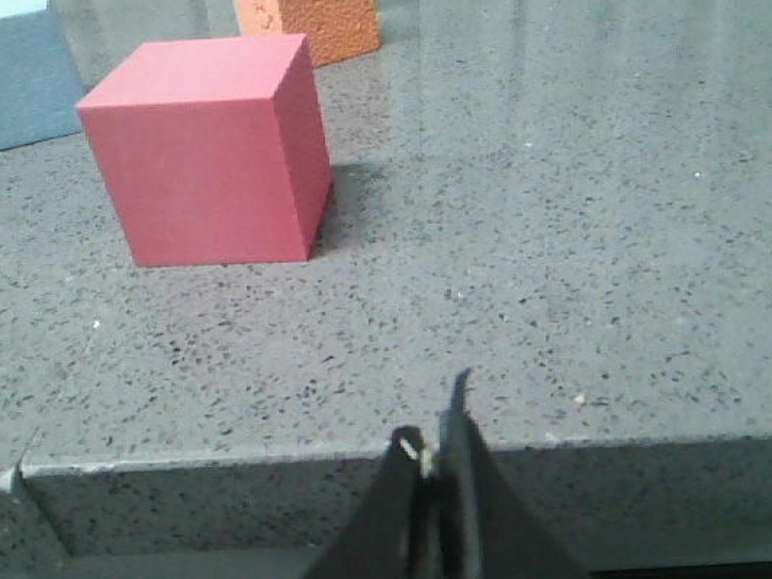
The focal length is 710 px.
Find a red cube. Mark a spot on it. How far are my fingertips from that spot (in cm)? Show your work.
Where the fingertips would meet: pixel (441, 479), depth ~ 11.7 cm
Red cube: pixel (209, 148), depth ~ 22.5 cm
Forward = object depth - fingertip depth = 22.5 - 11.7 = 10.8 cm
Right of the fingertips ~ -7.0 cm
Down from the fingertips ~ -7.4 cm
Straight-line distance = sqrt(forward**2 + right**2 + down**2) = sqrt(10.8**2 + (-7.0)**2 + (-7.4)**2) = 14.8 cm
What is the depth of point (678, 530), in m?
0.193
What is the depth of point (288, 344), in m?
0.214
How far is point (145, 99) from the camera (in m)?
0.220
